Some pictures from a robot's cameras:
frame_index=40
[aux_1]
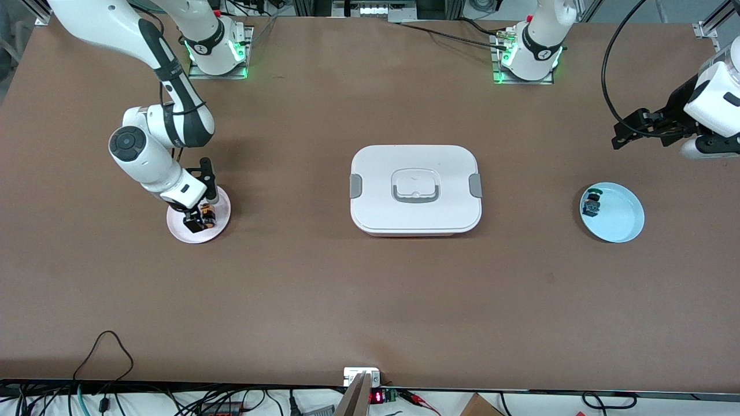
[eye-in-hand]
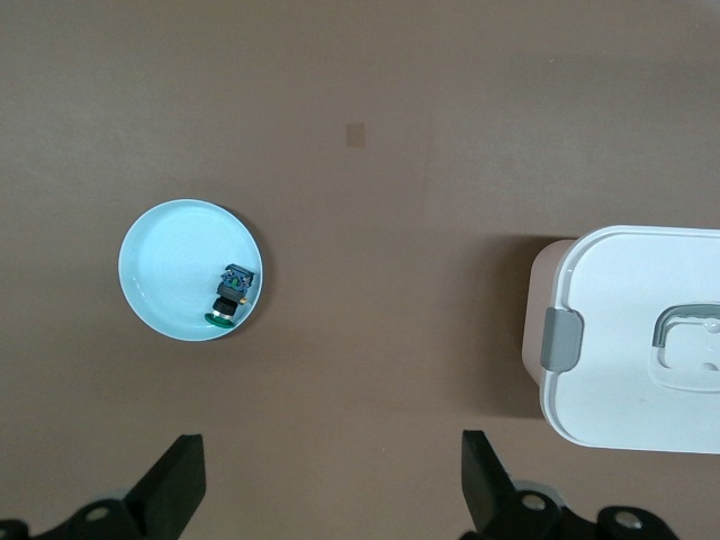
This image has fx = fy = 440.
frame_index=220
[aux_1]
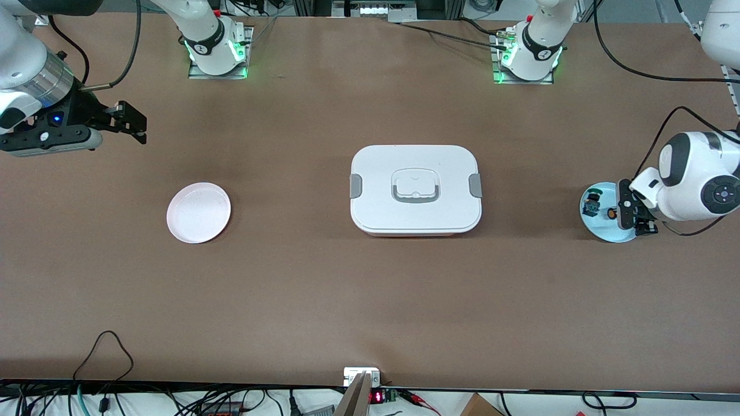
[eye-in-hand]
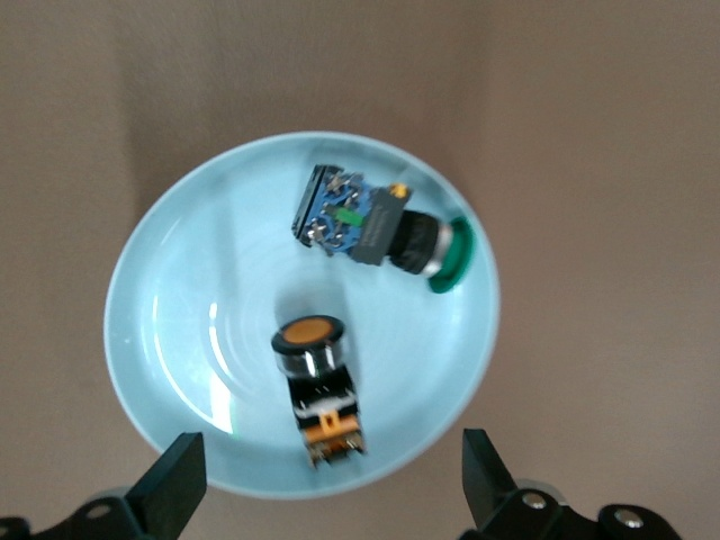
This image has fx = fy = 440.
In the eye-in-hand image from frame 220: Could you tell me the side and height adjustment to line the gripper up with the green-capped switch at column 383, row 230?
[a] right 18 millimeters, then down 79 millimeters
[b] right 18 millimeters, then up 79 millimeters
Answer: b
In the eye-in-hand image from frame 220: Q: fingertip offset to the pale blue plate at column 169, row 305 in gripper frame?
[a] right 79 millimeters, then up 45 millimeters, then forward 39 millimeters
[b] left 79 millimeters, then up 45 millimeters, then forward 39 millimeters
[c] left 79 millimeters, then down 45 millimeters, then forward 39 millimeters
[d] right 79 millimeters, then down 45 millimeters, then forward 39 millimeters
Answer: b
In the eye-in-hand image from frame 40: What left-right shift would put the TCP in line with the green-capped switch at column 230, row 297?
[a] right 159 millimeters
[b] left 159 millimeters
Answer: b
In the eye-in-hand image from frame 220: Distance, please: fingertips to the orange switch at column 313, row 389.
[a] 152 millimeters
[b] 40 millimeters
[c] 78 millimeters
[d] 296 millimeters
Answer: b
